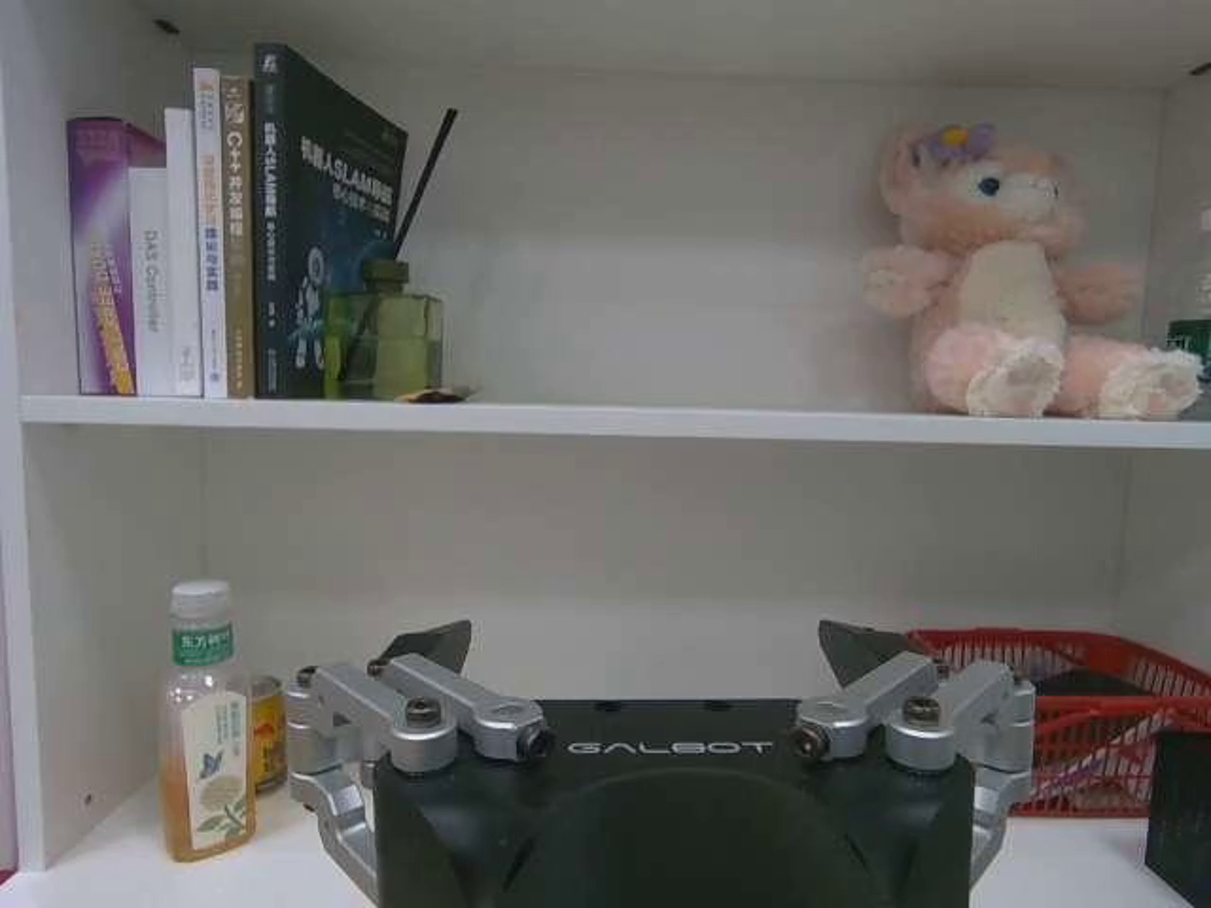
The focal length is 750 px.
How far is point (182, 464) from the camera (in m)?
0.714
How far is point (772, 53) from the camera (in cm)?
67.3
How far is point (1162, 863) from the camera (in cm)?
56.0
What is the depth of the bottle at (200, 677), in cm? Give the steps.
Physical size ≈ 20.7 cm
Edges: (196, 581), (210, 855)
Size in pixels = sqrt((210 - 196)^2 + (855 - 581)^2) = 274 px
Depth = focal length * physical size / size in pixels = 750 * 20.7 / 274 = 56.7 cm
